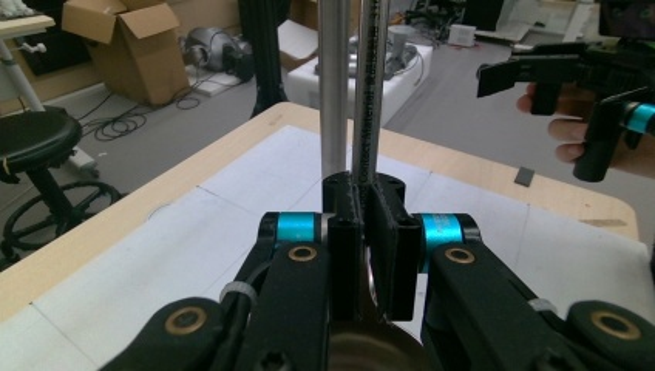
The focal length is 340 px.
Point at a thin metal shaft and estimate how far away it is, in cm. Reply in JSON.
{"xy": [331, 22], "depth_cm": 19.0}
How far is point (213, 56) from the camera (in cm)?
233.1
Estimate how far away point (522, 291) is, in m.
0.061
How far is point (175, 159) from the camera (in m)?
1.637
